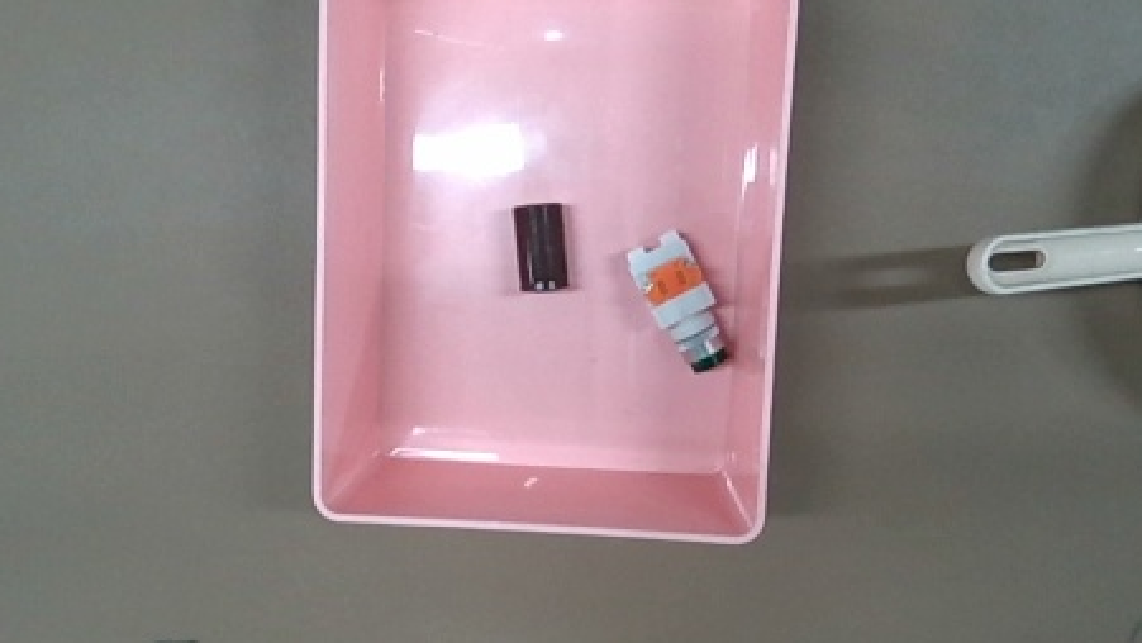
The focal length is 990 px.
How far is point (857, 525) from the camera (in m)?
0.614
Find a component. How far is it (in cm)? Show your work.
Location: (667, 274)
Edges: (654, 250), (715, 363)
Size in pixels = sqrt((715 - 654)^2 + (363 - 250)^2) = 128 px
True size ≈ 7.7 cm
Depth = focal length * true size / size in pixels = 990 * 7.7 / 128 = 59.6 cm
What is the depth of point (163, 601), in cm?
64.3
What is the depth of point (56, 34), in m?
0.609
